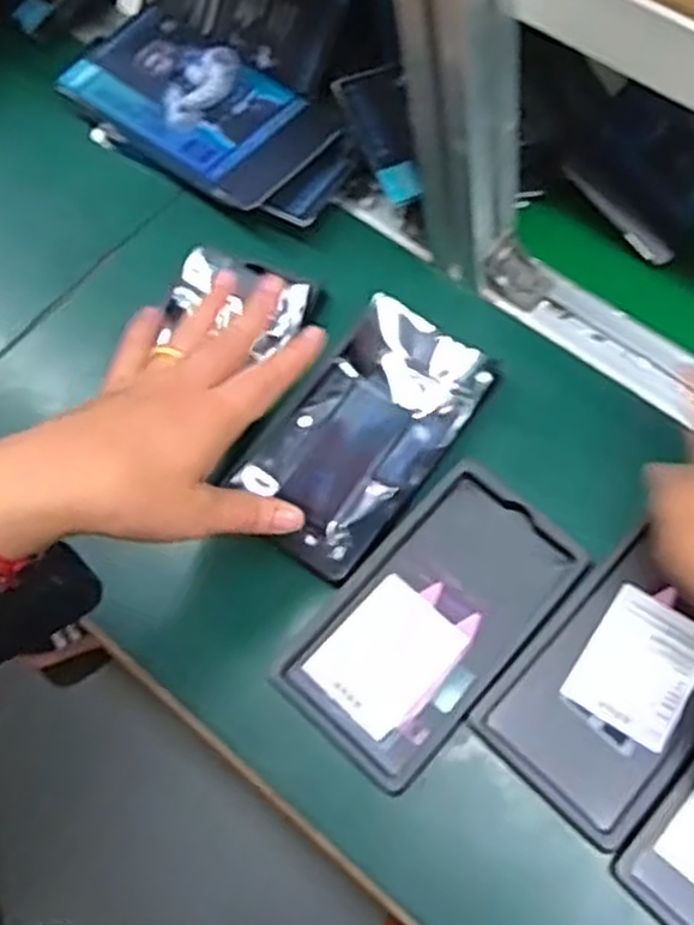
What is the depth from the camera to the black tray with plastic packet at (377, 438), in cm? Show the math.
Edges: (449, 336), (279, 545)
Actual span across the view ≈ 15.6 cm
Span in the image = √((449 − 279)² + (545 − 336)²) = 269 px
Focal length ≈ 880 px
Depth = focal length × actual span ÷ span in the image = 880 × 15.6 ÷ 269 = 51.0 cm
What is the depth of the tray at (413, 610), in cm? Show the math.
Edges: (536, 511), (333, 741)
Actual span across the view ≈ 16.2 cm
Span in the image = √((536 − 333)² + (741 − 511)²) = 307 px
Depth = focal length × actual span ÷ span in the image = 880 × 16.2 ÷ 307 = 46.4 cm
